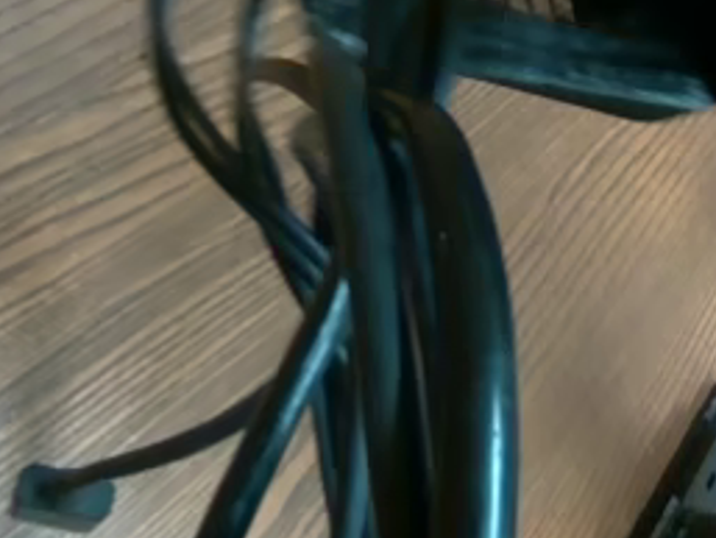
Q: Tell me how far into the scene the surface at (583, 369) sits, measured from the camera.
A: Roughly 0.543m
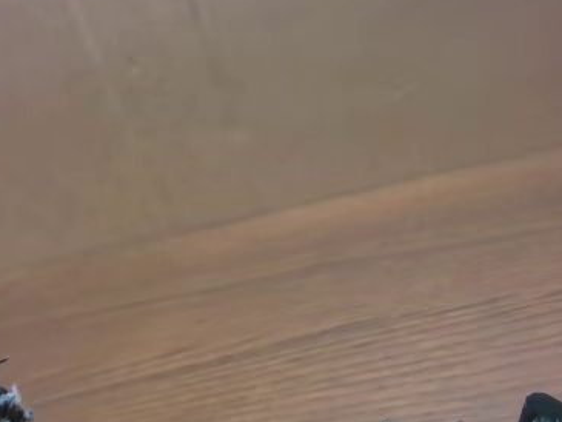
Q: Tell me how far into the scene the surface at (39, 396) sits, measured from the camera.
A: Roughly 0.443m
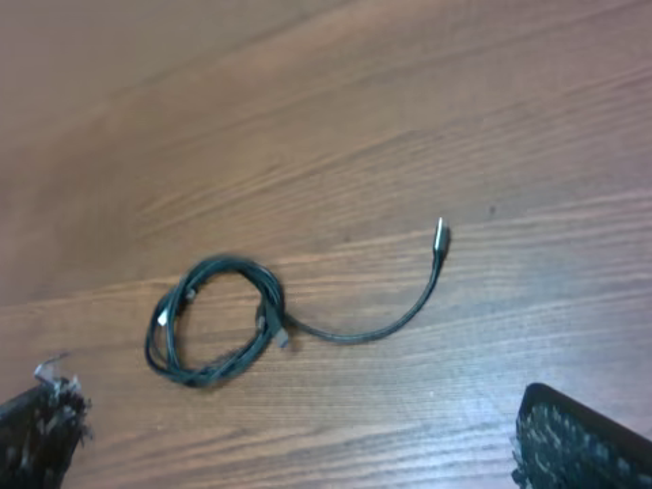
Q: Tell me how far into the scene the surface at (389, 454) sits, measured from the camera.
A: Roughly 0.332m
